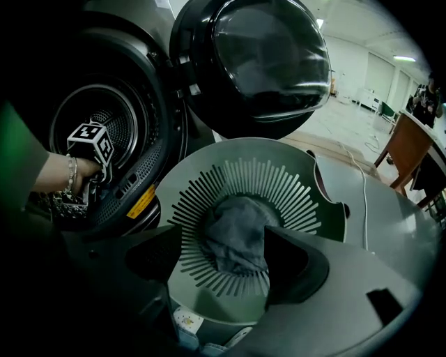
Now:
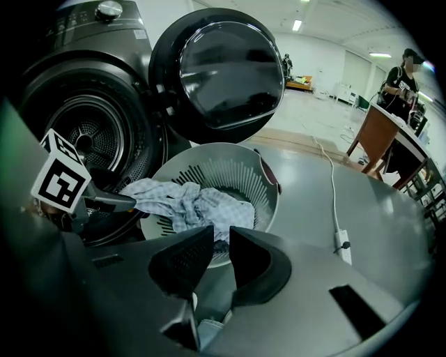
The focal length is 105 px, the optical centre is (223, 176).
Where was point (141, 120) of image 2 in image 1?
[156, 101]
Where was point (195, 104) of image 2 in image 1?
[232, 83]
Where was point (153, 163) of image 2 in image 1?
[167, 158]
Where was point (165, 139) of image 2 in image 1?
[185, 129]
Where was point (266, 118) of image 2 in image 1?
[307, 115]
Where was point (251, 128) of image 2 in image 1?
[290, 125]
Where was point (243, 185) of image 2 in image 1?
[276, 194]
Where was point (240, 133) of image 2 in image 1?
[277, 130]
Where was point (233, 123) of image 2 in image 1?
[276, 114]
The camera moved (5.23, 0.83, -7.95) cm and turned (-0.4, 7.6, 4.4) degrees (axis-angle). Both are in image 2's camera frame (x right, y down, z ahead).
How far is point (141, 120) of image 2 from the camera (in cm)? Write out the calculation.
In image 1: (156, 101)
Lens distortion: too large to triangulate
Depth by eye: about 23.8 cm
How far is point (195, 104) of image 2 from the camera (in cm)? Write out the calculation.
In image 1: (232, 83)
Lens distortion: too large to triangulate
Depth by eye: about 22.4 cm
